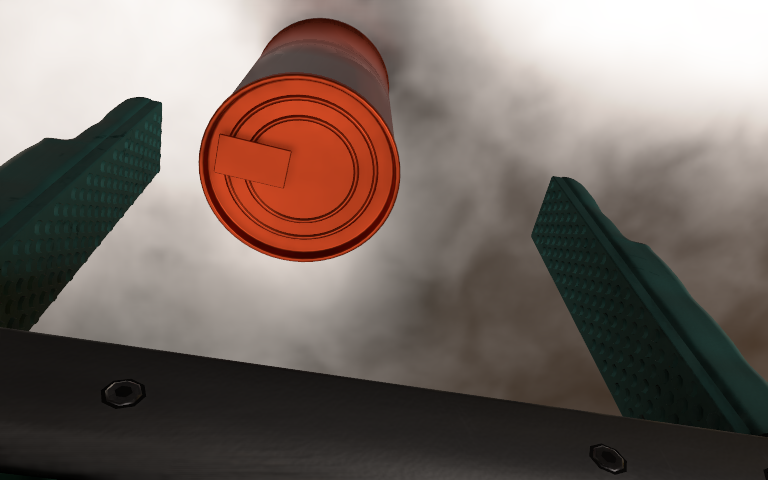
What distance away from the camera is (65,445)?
0.06m

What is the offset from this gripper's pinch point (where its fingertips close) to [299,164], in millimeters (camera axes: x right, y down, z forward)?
(-20, -3, 2)

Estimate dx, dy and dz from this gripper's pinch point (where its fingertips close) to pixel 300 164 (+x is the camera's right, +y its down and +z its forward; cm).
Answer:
(-2.0, -0.3, 0.2)

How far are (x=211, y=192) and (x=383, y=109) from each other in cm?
6.6

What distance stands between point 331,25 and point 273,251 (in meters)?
0.12

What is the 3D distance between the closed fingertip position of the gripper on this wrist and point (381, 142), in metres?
0.01

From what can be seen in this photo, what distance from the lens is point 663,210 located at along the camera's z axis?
350 mm

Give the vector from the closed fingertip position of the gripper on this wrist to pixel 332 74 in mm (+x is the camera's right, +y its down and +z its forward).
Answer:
(-8, -32, -4)

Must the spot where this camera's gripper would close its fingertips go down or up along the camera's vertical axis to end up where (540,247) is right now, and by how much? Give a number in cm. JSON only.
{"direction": "down", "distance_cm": 2.5}

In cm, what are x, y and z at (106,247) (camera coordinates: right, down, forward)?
(-15.9, 0.4, 35.2)

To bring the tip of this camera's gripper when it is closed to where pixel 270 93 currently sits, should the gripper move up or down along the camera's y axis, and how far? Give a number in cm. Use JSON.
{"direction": "up", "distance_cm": 2.4}

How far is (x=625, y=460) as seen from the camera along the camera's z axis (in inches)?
3.02

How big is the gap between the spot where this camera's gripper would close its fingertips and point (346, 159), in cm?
0.6

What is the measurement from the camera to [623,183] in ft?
1.12

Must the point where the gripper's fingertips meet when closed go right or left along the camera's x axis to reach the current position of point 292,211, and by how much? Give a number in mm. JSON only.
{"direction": "left", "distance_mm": 24}

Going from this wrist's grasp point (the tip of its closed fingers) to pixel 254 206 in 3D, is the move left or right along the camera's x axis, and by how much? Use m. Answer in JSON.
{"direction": "left", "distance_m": 0.037}

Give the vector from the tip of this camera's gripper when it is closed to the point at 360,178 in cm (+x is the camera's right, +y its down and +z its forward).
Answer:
(0.1, 0.1, 0.5)

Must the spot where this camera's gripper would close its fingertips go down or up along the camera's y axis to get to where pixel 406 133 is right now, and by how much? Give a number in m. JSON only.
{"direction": "up", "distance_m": 0.034}

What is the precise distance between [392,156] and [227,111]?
2.20 inches

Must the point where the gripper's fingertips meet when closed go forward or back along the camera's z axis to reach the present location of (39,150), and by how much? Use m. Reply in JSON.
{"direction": "back", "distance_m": 0.063}
